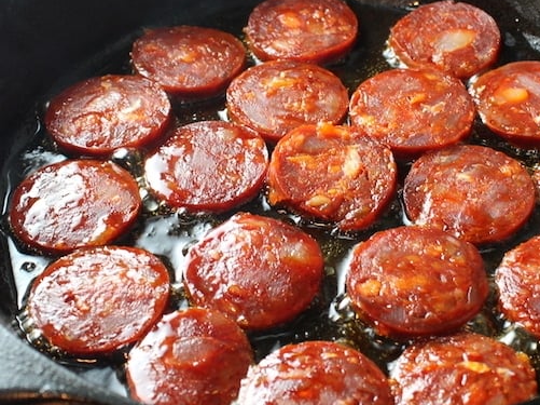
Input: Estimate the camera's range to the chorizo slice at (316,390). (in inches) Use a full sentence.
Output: The chorizo slice at (316,390) is at a depth of 14.9 inches.
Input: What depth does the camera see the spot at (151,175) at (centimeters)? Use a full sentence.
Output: The spot at (151,175) lies at roughly 45.8 centimeters from the camera.
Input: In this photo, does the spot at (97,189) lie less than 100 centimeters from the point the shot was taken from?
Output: Yes
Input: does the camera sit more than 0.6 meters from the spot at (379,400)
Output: No
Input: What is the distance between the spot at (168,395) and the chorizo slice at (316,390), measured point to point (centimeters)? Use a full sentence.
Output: Measured in 3D, the distance from the spot at (168,395) to the chorizo slice at (316,390) is 4.4 centimeters.
